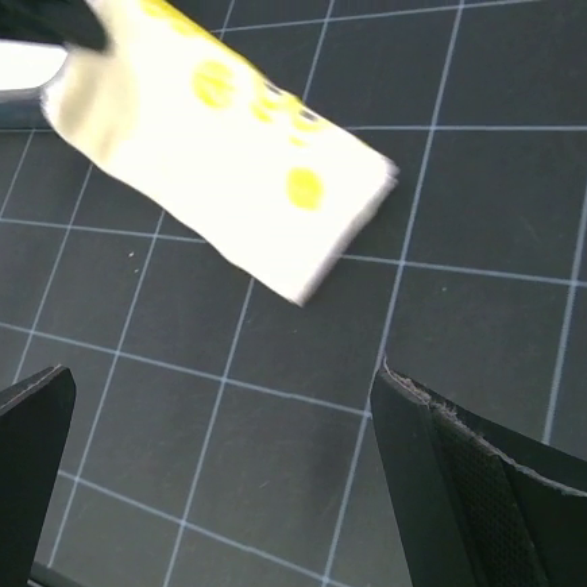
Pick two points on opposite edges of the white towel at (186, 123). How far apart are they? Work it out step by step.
Physical span ~ 22.6 cm
Endpoints: (82, 50), (350, 239)
Apparent span = sqrt((350 - 82)**2 + (239 - 50)**2) = 328 px
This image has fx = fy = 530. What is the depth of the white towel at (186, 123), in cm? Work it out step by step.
Depth = focal length * physical span / apparent span = 530 * 22.6 / 328 = 36.5 cm
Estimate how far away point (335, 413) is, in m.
0.36
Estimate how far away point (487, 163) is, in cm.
36.4
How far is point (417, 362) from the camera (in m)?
0.35
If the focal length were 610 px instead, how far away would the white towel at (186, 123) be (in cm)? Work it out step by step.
Depth = focal length * physical span / apparent span = 610 * 22.6 / 328 = 42.0 cm
